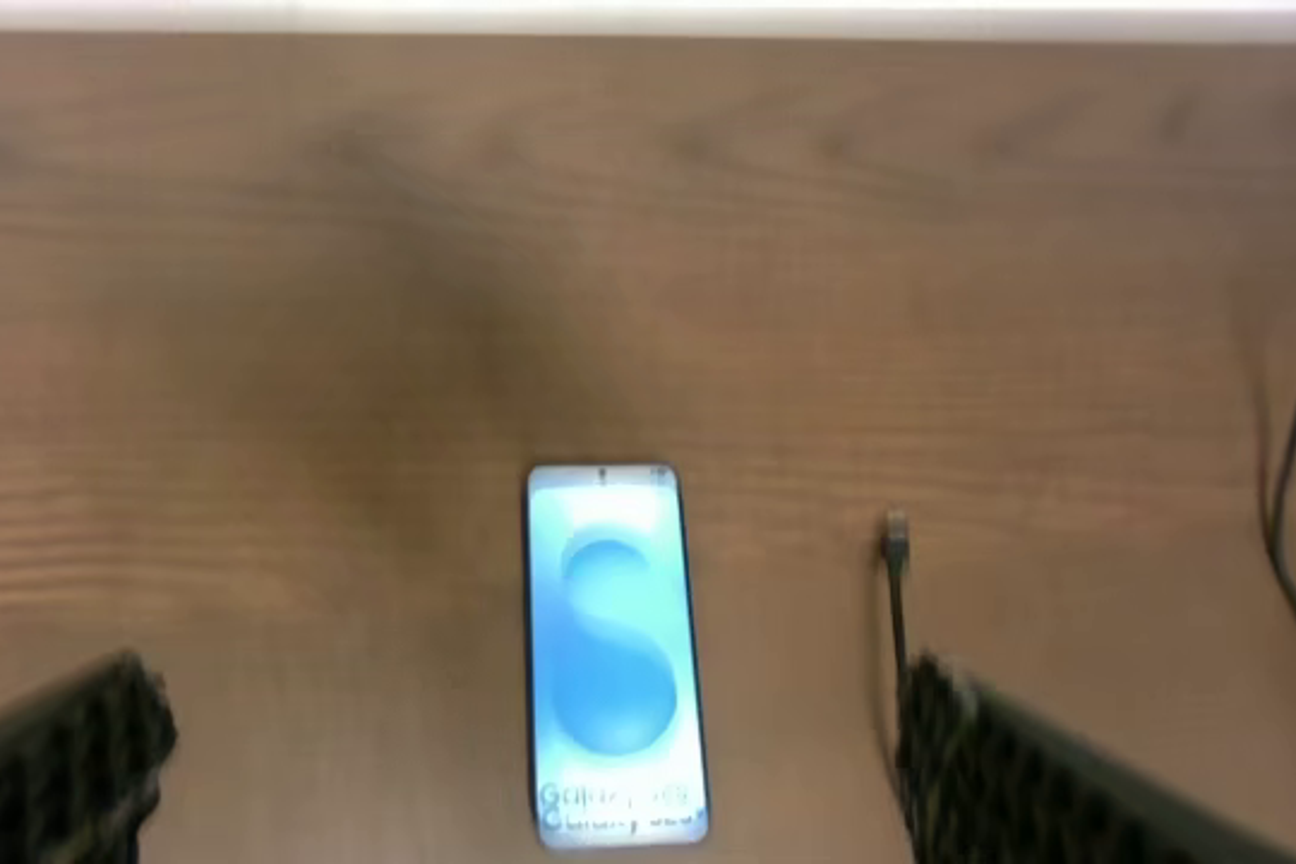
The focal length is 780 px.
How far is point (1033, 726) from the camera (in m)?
0.077
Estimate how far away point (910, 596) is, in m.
0.376
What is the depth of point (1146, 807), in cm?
6.3
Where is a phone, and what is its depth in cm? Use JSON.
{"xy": [618, 740], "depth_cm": 33.5}
